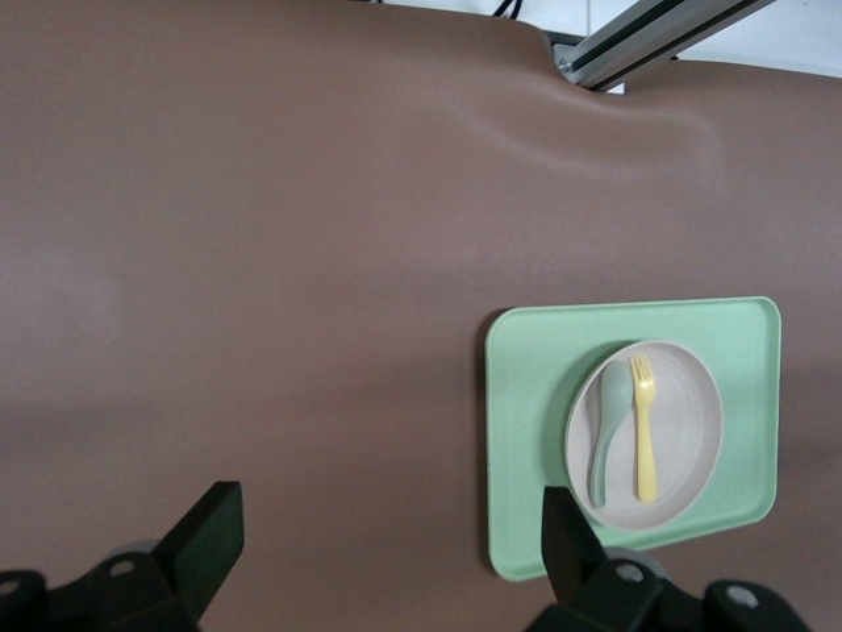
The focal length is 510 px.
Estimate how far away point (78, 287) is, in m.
0.369
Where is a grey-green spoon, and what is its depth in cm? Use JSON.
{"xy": [615, 385], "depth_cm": 50.4}
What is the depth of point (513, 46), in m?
0.472
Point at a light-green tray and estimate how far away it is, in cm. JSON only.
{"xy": [542, 349], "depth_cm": 49.5}
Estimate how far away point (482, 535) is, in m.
0.488
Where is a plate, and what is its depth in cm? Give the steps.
Pixel: (686, 414)
Edges: (643, 341), (643, 528)
Span in the image = 528 − 341 = 187 px
Actual span ≈ 19.6 cm
Depth = focal length × actual span ÷ span in the image = 510 × 19.6 ÷ 187 = 53.5 cm
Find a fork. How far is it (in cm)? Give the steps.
Pixel: (641, 369)
Edges: (641, 354), (649, 501)
Span in the image = √((649 − 641)² + (501 − 354)²) = 147 px
Actual span ≈ 15.8 cm
Depth = focal length × actual span ÷ span in the image = 510 × 15.8 ÷ 147 = 54.8 cm
